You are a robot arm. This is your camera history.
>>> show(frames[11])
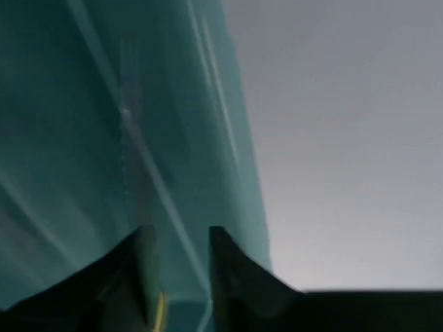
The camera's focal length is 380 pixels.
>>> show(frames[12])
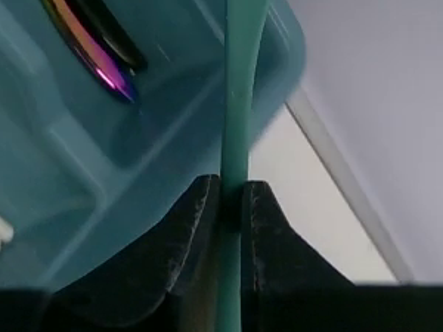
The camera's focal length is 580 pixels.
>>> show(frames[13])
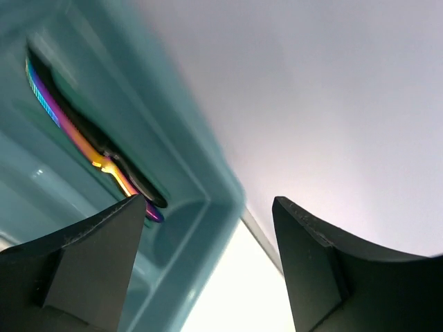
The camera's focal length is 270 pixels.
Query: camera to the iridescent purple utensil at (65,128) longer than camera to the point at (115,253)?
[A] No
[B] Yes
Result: [B] Yes
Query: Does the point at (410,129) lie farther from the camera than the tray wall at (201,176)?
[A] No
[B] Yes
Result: [A] No
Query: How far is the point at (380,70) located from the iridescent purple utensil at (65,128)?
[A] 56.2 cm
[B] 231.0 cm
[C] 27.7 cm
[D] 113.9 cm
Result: [C] 27.7 cm
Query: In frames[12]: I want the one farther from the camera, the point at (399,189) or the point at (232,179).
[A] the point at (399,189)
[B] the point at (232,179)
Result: [A] the point at (399,189)
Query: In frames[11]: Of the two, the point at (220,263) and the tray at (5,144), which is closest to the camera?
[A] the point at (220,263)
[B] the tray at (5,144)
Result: [A] the point at (220,263)
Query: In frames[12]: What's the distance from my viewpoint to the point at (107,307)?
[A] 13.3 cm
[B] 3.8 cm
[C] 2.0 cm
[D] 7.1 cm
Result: [D] 7.1 cm
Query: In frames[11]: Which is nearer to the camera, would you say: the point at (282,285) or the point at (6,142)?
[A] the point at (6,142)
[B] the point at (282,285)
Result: [B] the point at (282,285)
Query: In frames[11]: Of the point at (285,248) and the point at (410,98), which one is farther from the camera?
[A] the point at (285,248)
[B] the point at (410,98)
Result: [A] the point at (285,248)
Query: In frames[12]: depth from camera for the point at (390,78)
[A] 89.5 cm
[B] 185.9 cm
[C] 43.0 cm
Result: [C] 43.0 cm
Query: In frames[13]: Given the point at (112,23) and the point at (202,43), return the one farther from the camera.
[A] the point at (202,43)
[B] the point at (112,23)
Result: [A] the point at (202,43)
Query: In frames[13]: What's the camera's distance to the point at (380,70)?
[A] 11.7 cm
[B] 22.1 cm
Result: [B] 22.1 cm
